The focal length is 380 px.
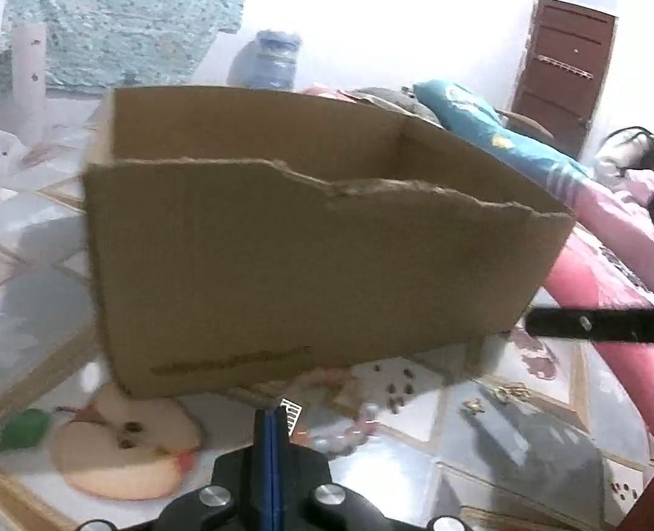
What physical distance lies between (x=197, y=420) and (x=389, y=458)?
0.094m

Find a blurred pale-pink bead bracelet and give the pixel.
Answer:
(352, 433)

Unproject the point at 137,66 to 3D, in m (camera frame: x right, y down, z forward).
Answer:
(-0.973, -1.168, 1.707)

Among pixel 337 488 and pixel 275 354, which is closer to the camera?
pixel 337 488

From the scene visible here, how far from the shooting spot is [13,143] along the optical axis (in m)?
1.314

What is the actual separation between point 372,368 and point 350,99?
0.901 m

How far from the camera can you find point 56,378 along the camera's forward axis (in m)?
0.146

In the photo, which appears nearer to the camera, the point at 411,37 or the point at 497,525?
the point at 497,525

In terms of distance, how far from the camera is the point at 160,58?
174.5cm

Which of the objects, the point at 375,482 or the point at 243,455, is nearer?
the point at 243,455

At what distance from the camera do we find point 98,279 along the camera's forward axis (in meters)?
0.111

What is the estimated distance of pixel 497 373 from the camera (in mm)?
240

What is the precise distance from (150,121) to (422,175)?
0.262 metres

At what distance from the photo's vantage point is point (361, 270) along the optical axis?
16.3cm

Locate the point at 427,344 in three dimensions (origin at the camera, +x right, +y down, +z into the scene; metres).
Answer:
(0.066, 0.049, 0.235)

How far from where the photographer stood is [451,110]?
0.865 metres

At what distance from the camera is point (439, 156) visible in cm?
35.4

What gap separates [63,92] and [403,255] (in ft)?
7.337

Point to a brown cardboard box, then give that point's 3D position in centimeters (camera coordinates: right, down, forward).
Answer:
(312,262), at (-0.6, -0.1, 14.8)
